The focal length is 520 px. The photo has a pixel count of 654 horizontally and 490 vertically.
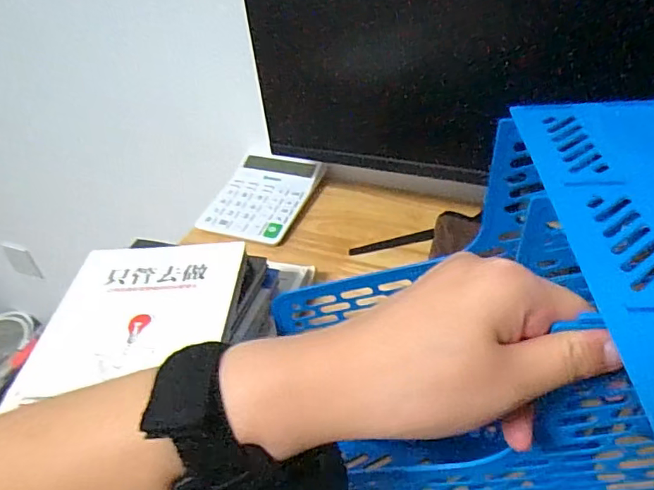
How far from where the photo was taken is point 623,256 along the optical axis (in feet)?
0.683

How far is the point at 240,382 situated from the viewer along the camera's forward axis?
0.589 ft

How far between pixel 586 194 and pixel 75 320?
372 mm

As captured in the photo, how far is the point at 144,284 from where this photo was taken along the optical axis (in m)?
0.441

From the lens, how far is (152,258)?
0.466m

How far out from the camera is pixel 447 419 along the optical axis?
17.8 cm

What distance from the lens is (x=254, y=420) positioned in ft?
0.578

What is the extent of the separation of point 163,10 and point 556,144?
1.747 meters

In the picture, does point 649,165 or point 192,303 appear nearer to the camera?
point 649,165

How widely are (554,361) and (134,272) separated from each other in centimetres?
36.6

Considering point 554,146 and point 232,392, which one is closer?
point 232,392

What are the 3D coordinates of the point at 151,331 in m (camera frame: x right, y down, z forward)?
(-0.136, 0.067, 0.404)

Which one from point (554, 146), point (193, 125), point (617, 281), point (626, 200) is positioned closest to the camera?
point (617, 281)

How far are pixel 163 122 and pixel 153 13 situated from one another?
1.156ft

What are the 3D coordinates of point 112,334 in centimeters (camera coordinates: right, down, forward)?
(-16.5, 6.9, 40.0)

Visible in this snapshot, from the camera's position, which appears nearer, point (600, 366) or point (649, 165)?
point (600, 366)

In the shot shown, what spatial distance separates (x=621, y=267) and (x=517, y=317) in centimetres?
5.4

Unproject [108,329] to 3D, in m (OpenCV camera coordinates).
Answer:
(-0.169, 0.066, 0.404)

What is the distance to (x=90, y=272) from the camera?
455 mm

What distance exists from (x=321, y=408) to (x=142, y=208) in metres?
1.848

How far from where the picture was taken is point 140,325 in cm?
40.9

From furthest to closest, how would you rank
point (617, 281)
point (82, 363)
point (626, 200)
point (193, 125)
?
point (193, 125) > point (82, 363) > point (626, 200) > point (617, 281)

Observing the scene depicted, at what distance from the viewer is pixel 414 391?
0.586 feet
